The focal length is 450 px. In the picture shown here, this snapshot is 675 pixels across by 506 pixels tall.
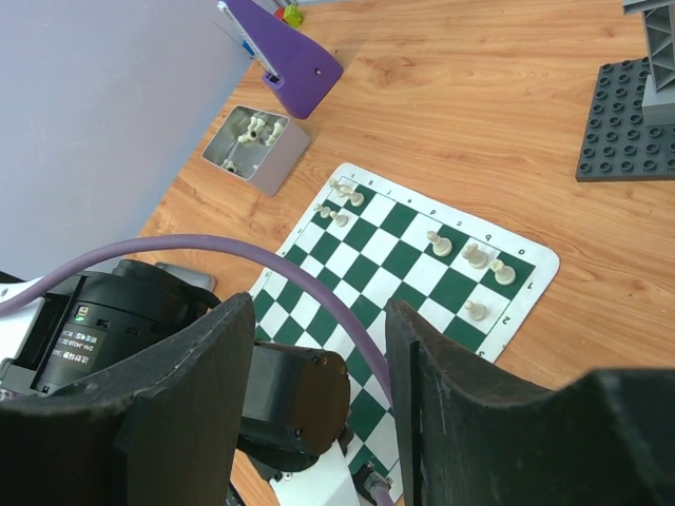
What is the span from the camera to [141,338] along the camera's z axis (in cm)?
22.7

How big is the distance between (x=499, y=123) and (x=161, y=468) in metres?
0.500

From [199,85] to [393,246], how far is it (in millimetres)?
647

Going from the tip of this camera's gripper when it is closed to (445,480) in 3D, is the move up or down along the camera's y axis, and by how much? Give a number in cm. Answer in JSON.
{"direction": "down", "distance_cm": 1.8}

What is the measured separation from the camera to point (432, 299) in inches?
17.55

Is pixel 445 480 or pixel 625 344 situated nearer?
pixel 445 480

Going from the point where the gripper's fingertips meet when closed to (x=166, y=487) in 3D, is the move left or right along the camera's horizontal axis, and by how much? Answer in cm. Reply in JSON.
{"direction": "left", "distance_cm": 2.2}

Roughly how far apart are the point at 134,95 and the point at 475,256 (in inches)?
29.39

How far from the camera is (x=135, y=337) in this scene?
0.226 meters

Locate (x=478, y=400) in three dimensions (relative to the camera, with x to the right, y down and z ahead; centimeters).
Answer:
(1.9, 2.0, 6.2)

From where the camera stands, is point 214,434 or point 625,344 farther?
point 625,344

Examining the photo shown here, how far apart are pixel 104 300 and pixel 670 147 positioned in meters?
0.425

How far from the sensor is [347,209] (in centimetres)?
57.9

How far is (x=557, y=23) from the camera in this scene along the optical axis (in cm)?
50.4

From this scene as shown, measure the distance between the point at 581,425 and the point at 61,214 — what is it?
3.246 feet

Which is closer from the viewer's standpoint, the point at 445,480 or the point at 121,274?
the point at 445,480

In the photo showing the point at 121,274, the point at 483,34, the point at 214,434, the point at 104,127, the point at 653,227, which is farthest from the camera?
the point at 104,127

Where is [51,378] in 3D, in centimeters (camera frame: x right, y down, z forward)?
(-13.8, 6.1, 21.6)

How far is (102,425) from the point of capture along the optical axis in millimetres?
54

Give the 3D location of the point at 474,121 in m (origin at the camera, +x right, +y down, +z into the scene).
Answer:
(0.156, -0.151, 0.516)

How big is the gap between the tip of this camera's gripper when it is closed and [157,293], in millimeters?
123

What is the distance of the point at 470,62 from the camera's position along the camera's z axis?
560 millimetres

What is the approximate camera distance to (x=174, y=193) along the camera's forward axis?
0.913 m

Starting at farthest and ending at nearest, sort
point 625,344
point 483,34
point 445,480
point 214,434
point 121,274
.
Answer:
point 483,34 → point 625,344 → point 121,274 → point 214,434 → point 445,480

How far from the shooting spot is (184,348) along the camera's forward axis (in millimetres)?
98

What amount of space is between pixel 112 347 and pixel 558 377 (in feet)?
1.031

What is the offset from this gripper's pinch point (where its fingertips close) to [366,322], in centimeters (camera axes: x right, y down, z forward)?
(3.7, 5.6, 33.4)
